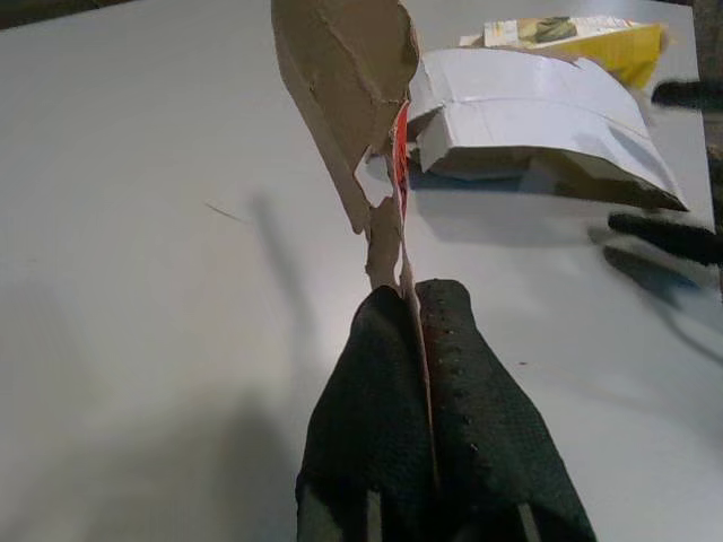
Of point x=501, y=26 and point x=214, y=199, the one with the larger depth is point x=501, y=26.
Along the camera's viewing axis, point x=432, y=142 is 29 cm out.
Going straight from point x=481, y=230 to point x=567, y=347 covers 9 cm.
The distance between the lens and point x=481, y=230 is 28 cm.
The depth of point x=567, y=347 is 22 cm.
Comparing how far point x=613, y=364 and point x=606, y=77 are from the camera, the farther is point x=606, y=77.
